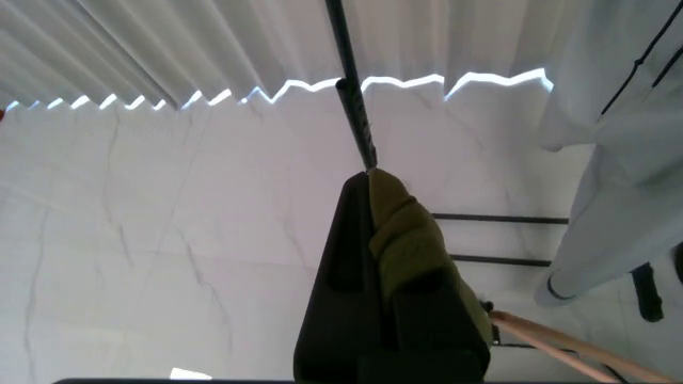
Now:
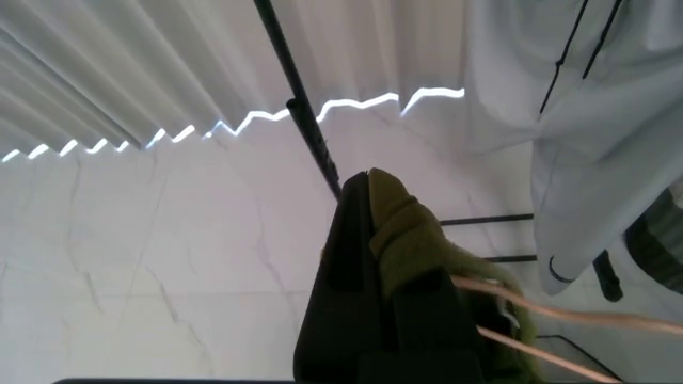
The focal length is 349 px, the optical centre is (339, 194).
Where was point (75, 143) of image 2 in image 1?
[114, 97]
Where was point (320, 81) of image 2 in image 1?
[364, 55]
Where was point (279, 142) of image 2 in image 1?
[315, 115]
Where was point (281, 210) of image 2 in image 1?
[310, 186]
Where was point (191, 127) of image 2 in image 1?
[228, 91]
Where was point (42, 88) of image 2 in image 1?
[87, 39]
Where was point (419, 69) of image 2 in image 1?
[471, 53]
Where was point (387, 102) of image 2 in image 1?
[431, 84]
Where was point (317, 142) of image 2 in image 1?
[362, 125]
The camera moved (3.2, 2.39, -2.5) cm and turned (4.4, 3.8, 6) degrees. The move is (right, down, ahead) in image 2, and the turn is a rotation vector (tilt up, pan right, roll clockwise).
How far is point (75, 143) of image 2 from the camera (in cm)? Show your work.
In image 1: (114, 97)
Lens distortion: small
Without the rotation = (114, 97) rotated by (-4.4, -3.8, -6) degrees = (76, 147)
Disparity in y = 147 - 143 = 4 px, too small to triangulate
Depth by eye ≈ 180.9 cm
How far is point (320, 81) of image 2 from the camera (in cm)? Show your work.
In image 1: (364, 55)
Lens distortion: small
Without the rotation = (364, 55) rotated by (-4.4, -3.8, -6) degrees = (328, 85)
Disparity in x = 328 - 320 = 8 px, too small to triangulate
Depth by eye ≈ 149.9 cm
